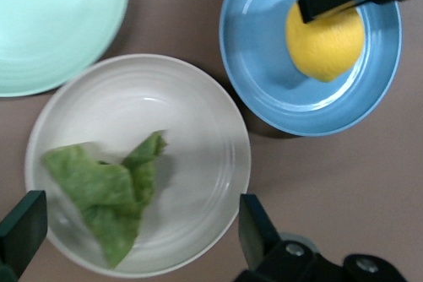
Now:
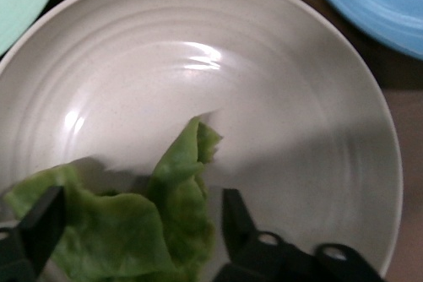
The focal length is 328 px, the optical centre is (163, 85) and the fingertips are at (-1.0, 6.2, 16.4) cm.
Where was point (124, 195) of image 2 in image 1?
[112, 165]
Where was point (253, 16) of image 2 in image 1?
[195, 84]
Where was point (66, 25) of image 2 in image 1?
[101, 71]
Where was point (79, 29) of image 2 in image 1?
[106, 74]
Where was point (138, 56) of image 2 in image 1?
[132, 92]
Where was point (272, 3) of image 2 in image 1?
[205, 81]
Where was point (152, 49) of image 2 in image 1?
[140, 90]
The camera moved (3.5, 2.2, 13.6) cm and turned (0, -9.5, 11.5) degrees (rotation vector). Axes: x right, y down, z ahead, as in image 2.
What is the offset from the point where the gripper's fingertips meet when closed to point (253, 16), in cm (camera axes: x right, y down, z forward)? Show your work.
Match in image 1: (195, 84)
Lens distortion: small
Without the rotation = (195, 84) rotated by (0, 9.5, -11.5) degrees = (250, 72)
Parallax in y = 72 − 16 = 56 px
Pixels from centre = 72 − 85 = -13 px
Depth = (focal length × move down − pixels from centre × move ahead) / parallax = (328 × 2.2 − (-13) × 13.6) / 56 = (721.6 − (-176.8)) / 56 = 898.4 / 56 = 16.0 cm
Right of the camera = (x − centre x) × depth / focal length = (253 − 163) × 16.0 / 328 = 4.4 cm
Down from the camera = (y − centre y) × depth / focal length = (16 − 85) × 16.0 / 328 = -3.4 cm
From the fingertips = (right, down, depth) − fingertips = (4.4, -3.4, 16.0) − (-1.0, 6.2, 16.4) = (5.4, -9.6, -0.4) cm
Is that point where the fingertips would close? no
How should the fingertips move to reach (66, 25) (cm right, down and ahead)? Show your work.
Match in image 1: (101, 71)
Lens distortion: small
Without the rotation = (101, 71) rotated by (0, 9.5, -11.5) degrees = (154, 78)
Parallax in x = 154 − 66 = 88 px
Pixels from centre = 154 − 163 = -9 px
Depth = (focal length × move right − pixels from centre × move ahead) / parallax = (328 × 3.5 − (-9) × 13.6) / 88 = (1148 − (-122.4)) / 88 = 1270.4 / 88 = 14.4 cm
Right of the camera = (x − centre x) × depth / focal length = (66 − 163) × 14.4 / 328 = -4.3 cm
Down from the camera = (y − centre y) × depth / focal length = (25 − 85) × 14.4 / 328 = -2.6 cm
From the fingertips = (right, down, depth) − fingertips = (-4.3, -2.6, 14.4) − (-1.0, 6.2, 16.4) = (-3.3, -8.8, -2.0) cm
Is that point where the fingertips would close? no
